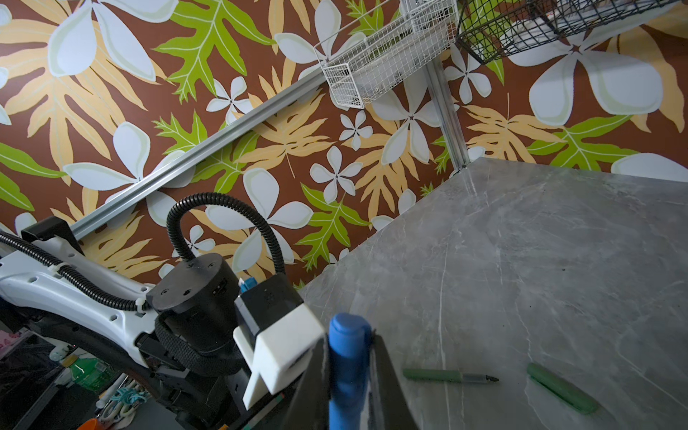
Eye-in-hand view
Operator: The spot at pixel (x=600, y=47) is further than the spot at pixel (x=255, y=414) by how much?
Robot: The camera's distance to the spot at pixel (x=600, y=47) is greater than its distance to the spot at pixel (x=255, y=414) by 20.9 centimeters.
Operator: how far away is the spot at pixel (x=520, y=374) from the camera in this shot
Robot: The spot at pixel (x=520, y=374) is at a depth of 29.1 centimeters.
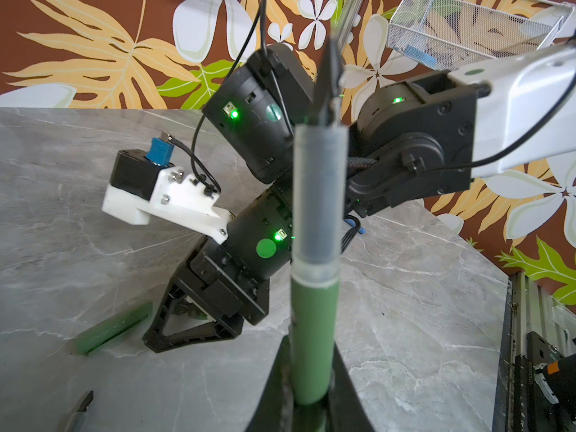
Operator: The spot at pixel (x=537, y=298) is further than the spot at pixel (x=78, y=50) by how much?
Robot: The camera's distance to the spot at pixel (x=537, y=298) is greater than its distance to the spot at pixel (x=78, y=50) by 10.9 centimeters.
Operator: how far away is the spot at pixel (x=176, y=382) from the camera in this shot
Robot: The spot at pixel (x=176, y=382) is at a depth of 21.8 centimeters.
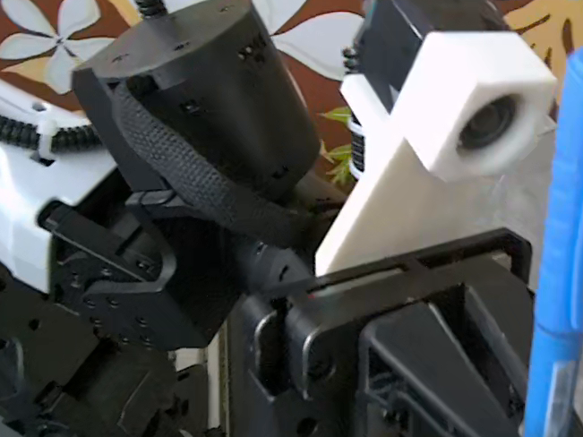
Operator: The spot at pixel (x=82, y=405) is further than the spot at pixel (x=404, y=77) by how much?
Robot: The camera's distance to the spot at pixel (x=82, y=405) is greater than its distance to the spot at pixel (x=404, y=77) by 29.4 centimeters.
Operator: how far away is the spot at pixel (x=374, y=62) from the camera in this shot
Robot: The spot at pixel (x=374, y=62) is at a depth of 16.3 centimeters.
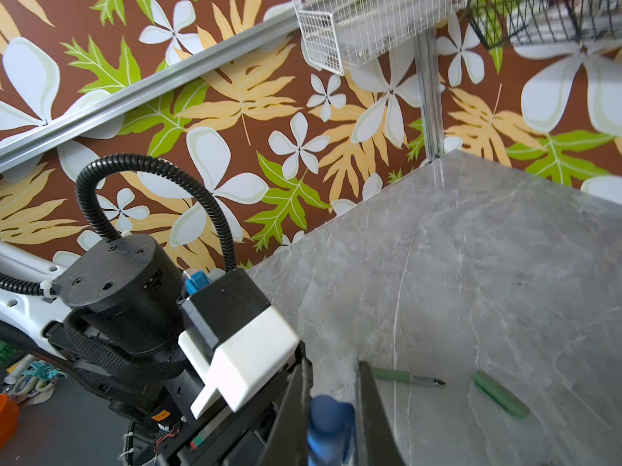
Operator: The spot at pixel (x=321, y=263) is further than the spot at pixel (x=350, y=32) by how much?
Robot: The camera's distance to the spot at pixel (x=321, y=263) is greater than its distance to the spot at pixel (x=350, y=32) by 16.2 centimeters.
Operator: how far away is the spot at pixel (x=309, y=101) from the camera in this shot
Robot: The spot at pixel (x=309, y=101) is at a depth of 59.7 centimeters.
